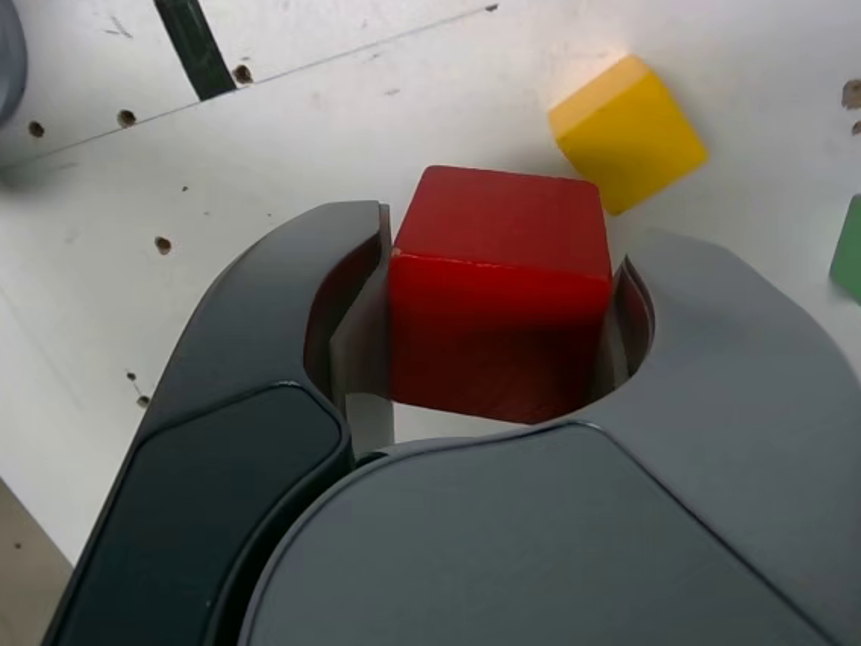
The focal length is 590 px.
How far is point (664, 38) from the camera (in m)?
0.23
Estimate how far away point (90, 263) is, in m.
0.32
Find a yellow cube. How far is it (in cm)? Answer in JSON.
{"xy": [623, 131], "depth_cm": 21.4}
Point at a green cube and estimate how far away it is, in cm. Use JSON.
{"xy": [846, 267], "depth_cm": 25.3}
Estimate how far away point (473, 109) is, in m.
0.25
